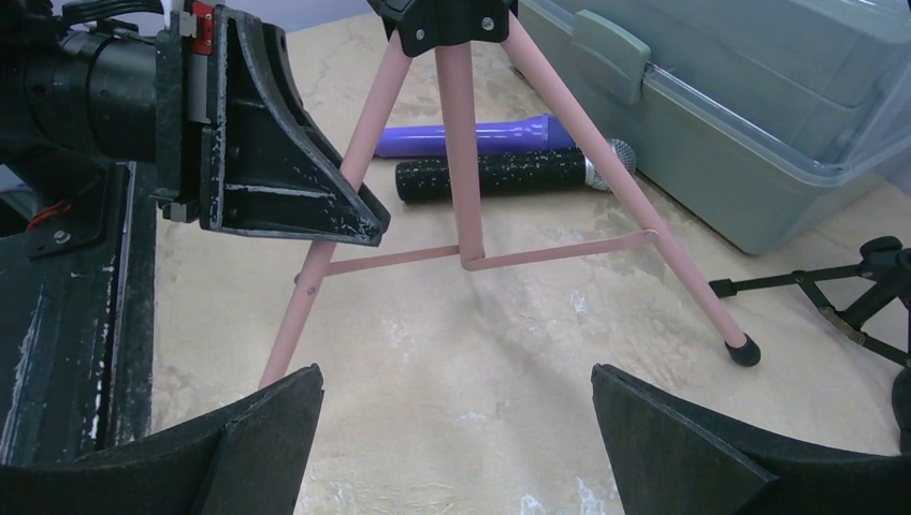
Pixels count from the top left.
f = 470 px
First claim: the black microphone near x=545, y=171 is not nearer the camera than the pink tripod near x=453, y=54. Second claim: the pink tripod near x=453, y=54 is not nearer the camera than the black microphone near x=545, y=171. Which is mistaken, the second claim or the first claim? the second claim
If the image were displayed upside down on a monitor, which of the pink tripod near x=453, y=54 or the black microphone near x=545, y=171 would a viewer see further down the screen? the pink tripod
